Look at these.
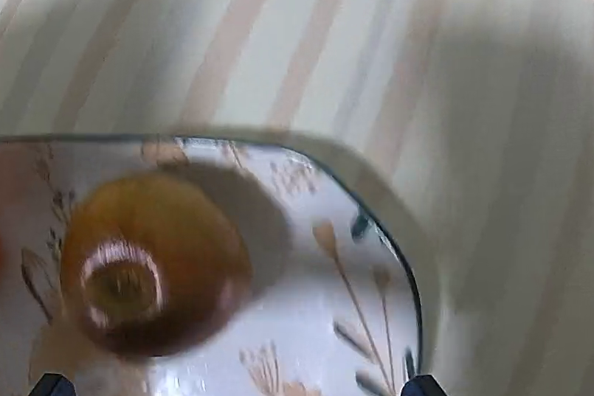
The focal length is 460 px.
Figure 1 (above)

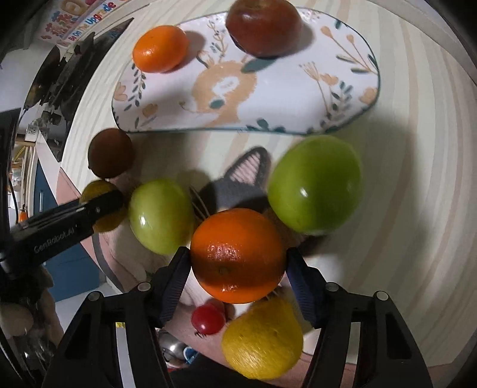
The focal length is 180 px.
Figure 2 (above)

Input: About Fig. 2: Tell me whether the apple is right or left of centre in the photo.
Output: right
